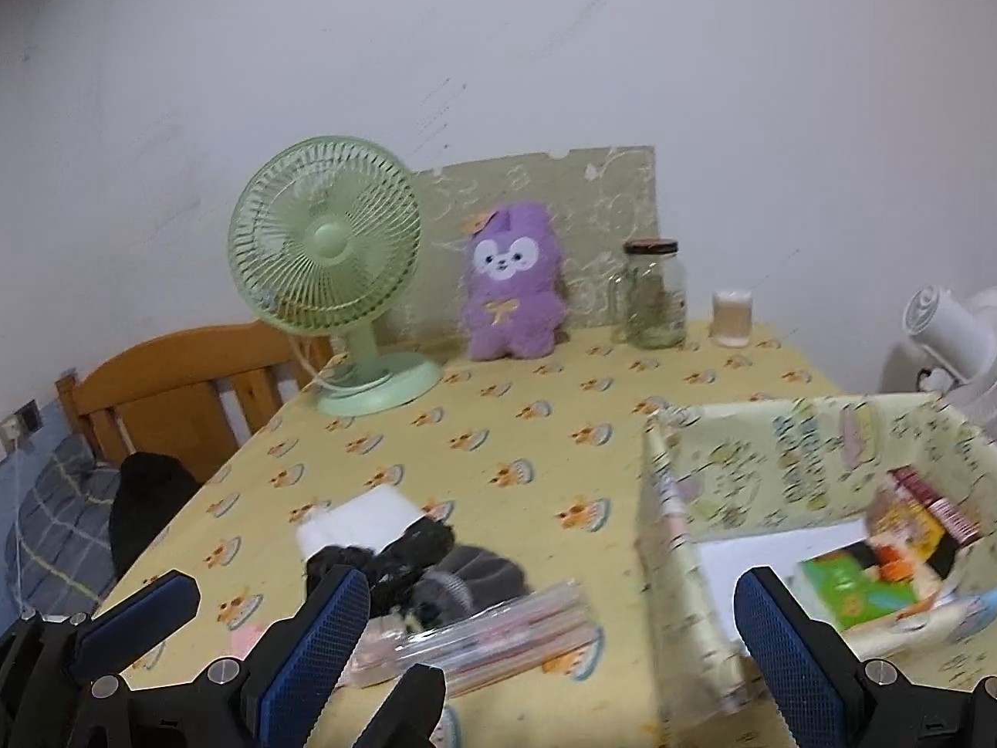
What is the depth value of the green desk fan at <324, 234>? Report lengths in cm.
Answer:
39 cm.
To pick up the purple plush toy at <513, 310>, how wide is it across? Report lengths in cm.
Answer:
12 cm.
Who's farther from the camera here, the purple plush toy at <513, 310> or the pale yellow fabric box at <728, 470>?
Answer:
The purple plush toy.
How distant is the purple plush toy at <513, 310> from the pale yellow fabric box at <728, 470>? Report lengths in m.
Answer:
0.42 m.
